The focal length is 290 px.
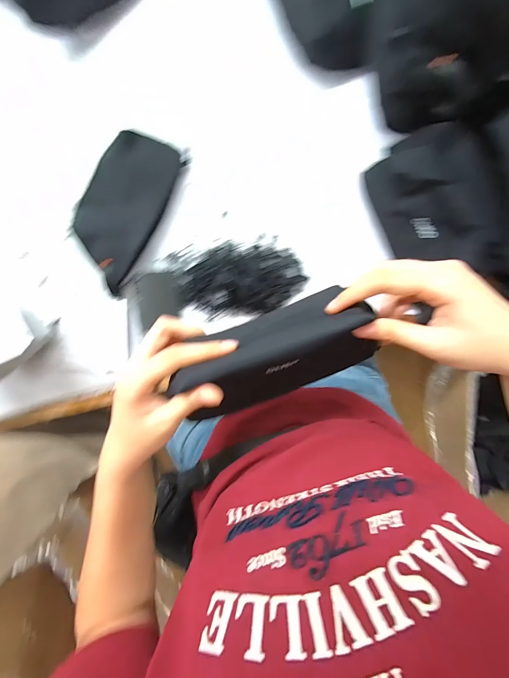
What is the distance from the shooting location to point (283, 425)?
1.082 feet

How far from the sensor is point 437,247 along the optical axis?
33.5 centimetres

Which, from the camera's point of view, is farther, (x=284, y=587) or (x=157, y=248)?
(x=157, y=248)

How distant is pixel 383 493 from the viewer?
221 mm

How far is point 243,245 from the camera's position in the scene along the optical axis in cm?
39.7

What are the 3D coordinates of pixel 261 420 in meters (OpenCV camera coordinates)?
(0.008, 0.093, 0.334)

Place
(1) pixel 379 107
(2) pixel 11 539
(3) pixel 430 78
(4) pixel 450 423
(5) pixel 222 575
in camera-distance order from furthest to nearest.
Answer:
(4) pixel 450 423 > (2) pixel 11 539 > (1) pixel 379 107 > (3) pixel 430 78 > (5) pixel 222 575

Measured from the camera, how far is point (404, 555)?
0.598 feet

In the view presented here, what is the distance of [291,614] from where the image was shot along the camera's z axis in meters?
0.177

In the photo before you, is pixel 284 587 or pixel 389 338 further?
pixel 389 338

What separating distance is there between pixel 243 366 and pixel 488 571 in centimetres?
18.7

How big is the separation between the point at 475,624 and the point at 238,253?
0.384m

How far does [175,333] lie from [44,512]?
1.478ft

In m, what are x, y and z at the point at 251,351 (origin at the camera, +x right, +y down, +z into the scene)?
(-0.002, 0.010, 0.228)

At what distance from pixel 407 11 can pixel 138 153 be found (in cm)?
31.2

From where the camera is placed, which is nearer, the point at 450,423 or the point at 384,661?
the point at 384,661

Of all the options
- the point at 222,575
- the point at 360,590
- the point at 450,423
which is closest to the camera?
the point at 360,590

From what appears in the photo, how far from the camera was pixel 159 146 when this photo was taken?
0.374 meters

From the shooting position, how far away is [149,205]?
1.236ft

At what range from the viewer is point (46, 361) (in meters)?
0.423

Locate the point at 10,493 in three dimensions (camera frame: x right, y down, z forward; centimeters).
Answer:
(-34.1, 21.6, 40.9)

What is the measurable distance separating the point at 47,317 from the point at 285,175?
15.11 inches

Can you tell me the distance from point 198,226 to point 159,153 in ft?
0.326
